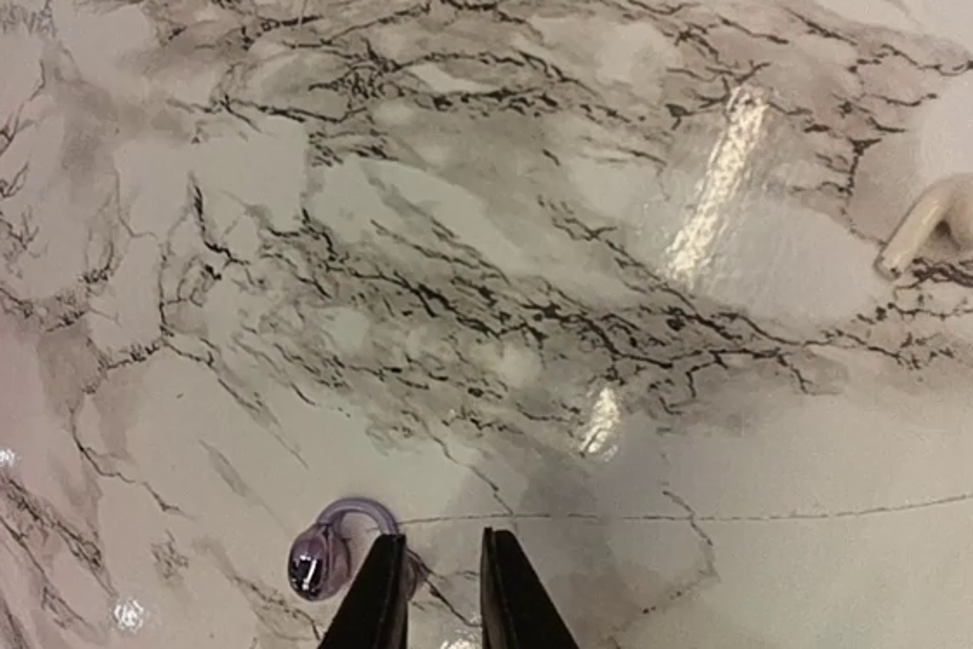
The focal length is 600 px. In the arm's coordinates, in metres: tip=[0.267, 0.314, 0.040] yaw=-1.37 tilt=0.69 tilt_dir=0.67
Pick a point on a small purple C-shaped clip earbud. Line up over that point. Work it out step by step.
Small purple C-shaped clip earbud: at (321, 554)
Where the gripper would land: (494, 513)
Offset right in the picture ≈ -0.043 m
Offset up in the picture ≈ -0.014 m
Picture right, in the arm's axes = (cos(yaw), sin(yaw)) = (cos(-1.37), sin(-1.37)) = (0.199, -0.980)
Picture up, in the arm's axes = (-sin(yaw), cos(yaw)) = (0.980, 0.199)
Move = offset right × picture right + offset up × picture up = -0.043 × (0.199, -0.980) + (-0.014) × (0.980, 0.199) = (-0.022, 0.039) m
New position = tip + move = (0.267, 0.314) + (-0.022, 0.039) = (0.245, 0.353) m
Length of the move = √((-0.022)² + 0.039²) = 0.045 m
Already lined up (within 0.02 m)? 0.045 ≥ 0.02, so no
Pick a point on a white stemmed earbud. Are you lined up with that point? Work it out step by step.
White stemmed earbud: at (953, 209)
Where the gripper would land: (494, 513)
Offset right in the picture ≈ 0.104 m
Offset up in the picture ≈ 0.060 m
Picture right, in the arm's axes = (cos(yaw), sin(yaw)) = (cos(-1.37), sin(-1.37)) = (0.199, -0.980)
Picture up, in the arm's axes = (-sin(yaw), cos(yaw)) = (0.980, 0.199)
Move = offset right × picture right + offset up × picture up = 0.104 × (0.199, -0.980) + 0.060 × (0.980, 0.199) = (0.079, -0.090) m
New position = tip + move = (0.267, 0.314) + (0.079, -0.090) = (0.346, 0.224) m
Length of the move = √(0.079² + (-0.090)²) = 0.120 m
Lined up (within 0.02 m)? 0.120 ≥ 0.02, so no
